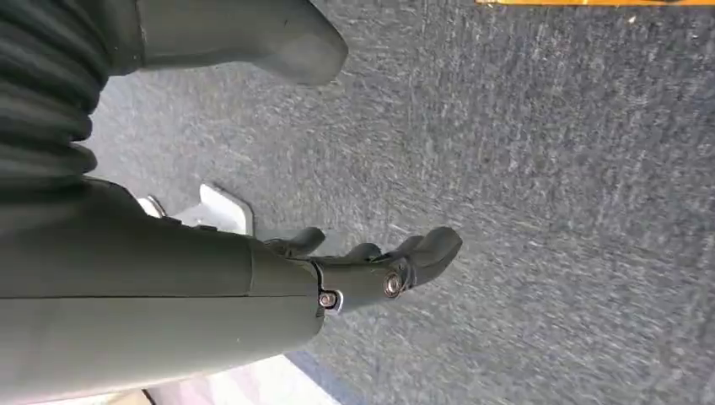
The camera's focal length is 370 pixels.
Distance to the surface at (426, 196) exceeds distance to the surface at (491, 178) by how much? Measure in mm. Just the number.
87
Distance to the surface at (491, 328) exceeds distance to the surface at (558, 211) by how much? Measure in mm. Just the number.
124
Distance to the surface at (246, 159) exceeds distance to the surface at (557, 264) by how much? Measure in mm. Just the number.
466
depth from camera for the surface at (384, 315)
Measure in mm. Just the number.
795
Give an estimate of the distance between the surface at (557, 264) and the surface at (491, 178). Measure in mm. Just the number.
156
